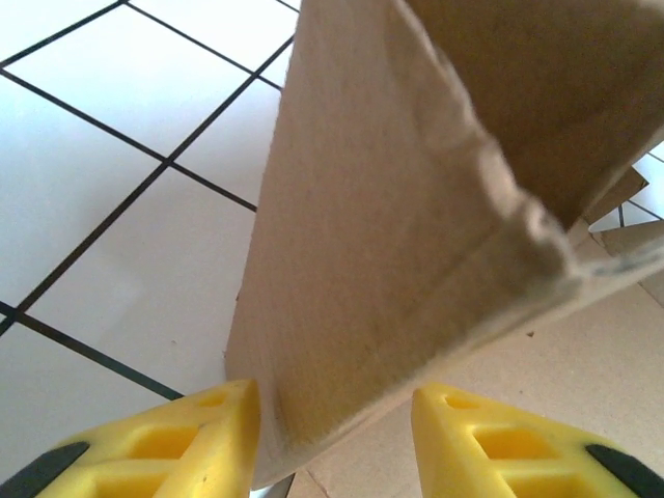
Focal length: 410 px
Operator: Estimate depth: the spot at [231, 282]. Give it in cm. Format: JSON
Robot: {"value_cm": 19.3}
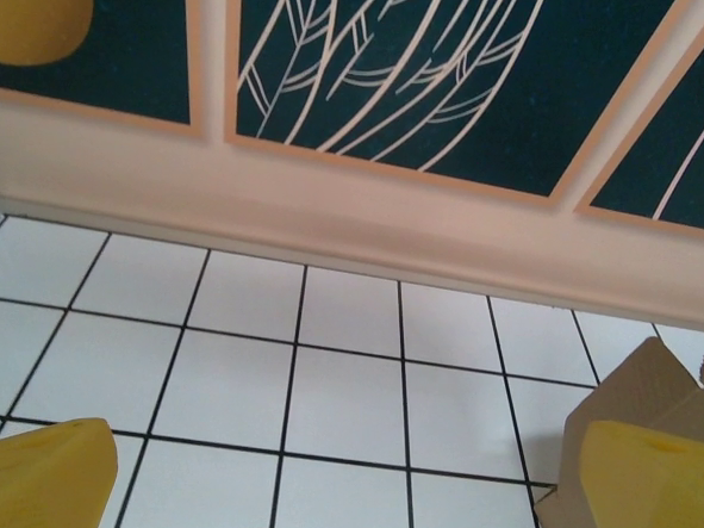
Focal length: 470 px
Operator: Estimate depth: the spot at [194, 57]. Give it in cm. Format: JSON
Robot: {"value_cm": 38.4}
